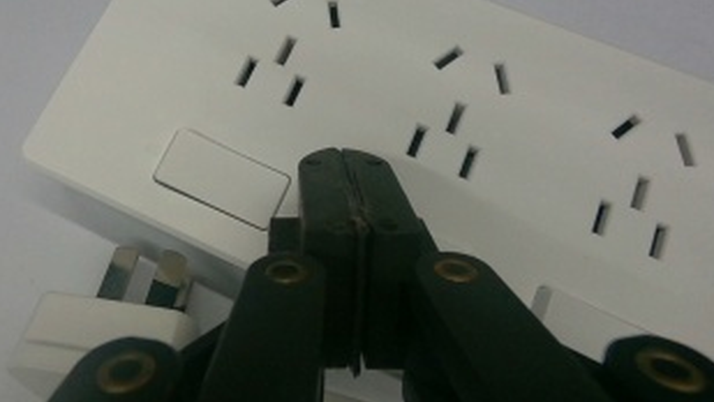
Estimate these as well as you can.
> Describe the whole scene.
A dark gripper with brass-coloured joints reaches in from the bottom of the view, its jaws closed together. Beneath it is a white panel with several groups of dark slots and a flat rectangular button. A white object with metal prongs lies at the lower left on a pale surface.
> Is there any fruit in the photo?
No, there isn't.
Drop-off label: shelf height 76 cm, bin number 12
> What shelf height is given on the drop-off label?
76 cm
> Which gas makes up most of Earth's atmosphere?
Nitrogen
> Measure the rocker switch at [220, 176] for me, longest side. Use mm. Return JSON.
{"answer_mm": 29}
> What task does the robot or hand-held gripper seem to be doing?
It seems to be working with a plug and a set of electrical sockets.
